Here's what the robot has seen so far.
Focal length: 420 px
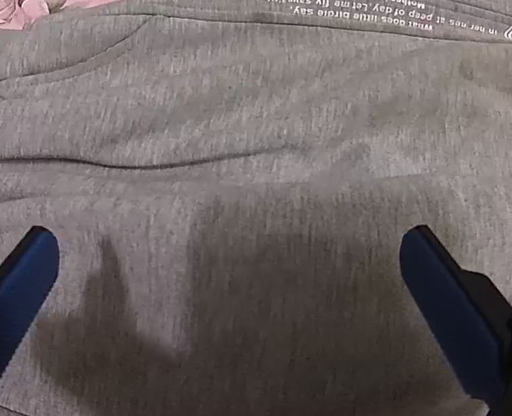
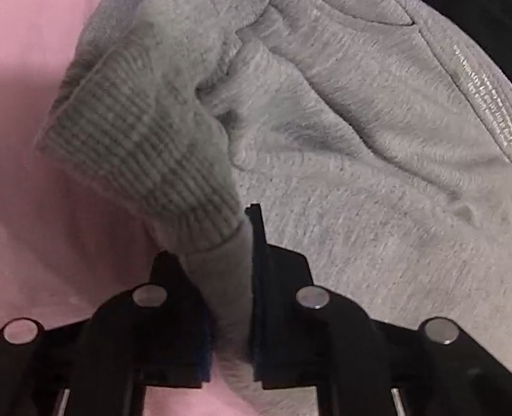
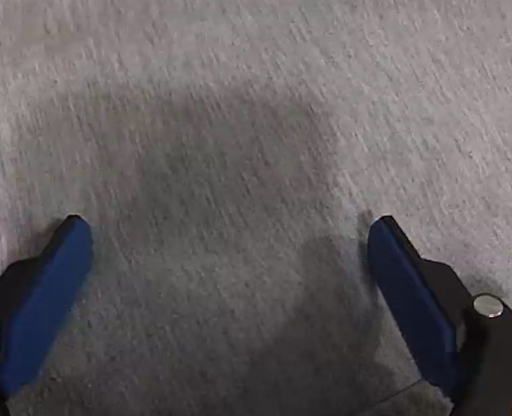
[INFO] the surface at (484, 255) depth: 0.124 metres
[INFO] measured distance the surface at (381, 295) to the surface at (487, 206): 0.051 metres
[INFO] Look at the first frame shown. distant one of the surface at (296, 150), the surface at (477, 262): the surface at (296, 150)
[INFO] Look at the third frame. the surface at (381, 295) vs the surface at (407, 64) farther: the surface at (407, 64)
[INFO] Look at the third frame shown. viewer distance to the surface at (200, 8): 0.130 metres
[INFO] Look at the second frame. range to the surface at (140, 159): 0.086 metres
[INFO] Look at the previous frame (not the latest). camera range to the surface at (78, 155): 0.087 metres
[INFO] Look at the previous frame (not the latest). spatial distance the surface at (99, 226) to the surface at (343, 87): 0.135 metres
